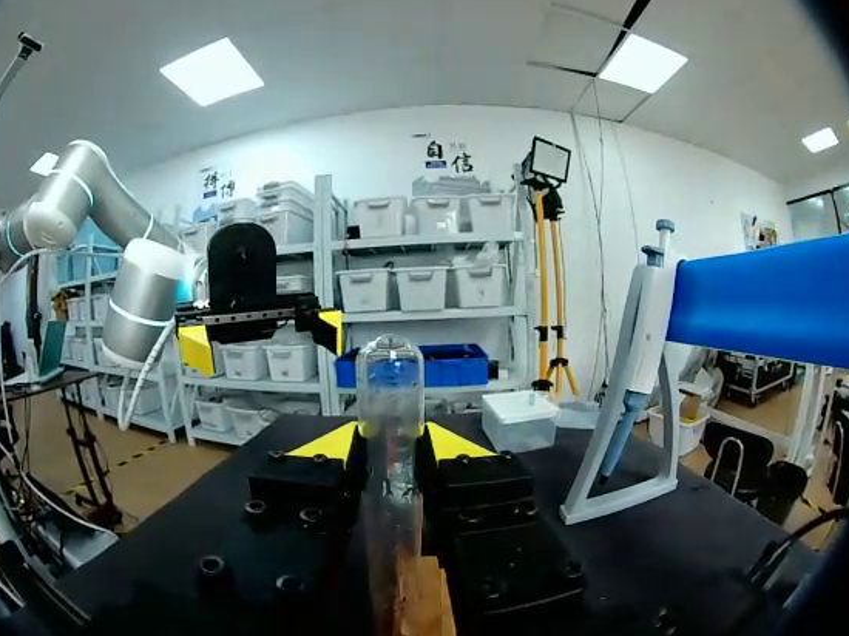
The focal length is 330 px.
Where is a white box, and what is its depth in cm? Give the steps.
Location: (420, 283)
Edges: (398, 289), (444, 287)
Span in the image = √((444 − 398)² + (289 − 287)²) = 46 px
Physical span ≈ 24.6 cm
Depth = focal length × physical span / span in the image = 330 × 24.6 / 46 = 176.5 cm
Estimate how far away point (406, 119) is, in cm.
234.0
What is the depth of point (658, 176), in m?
2.130
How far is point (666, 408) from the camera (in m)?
0.251
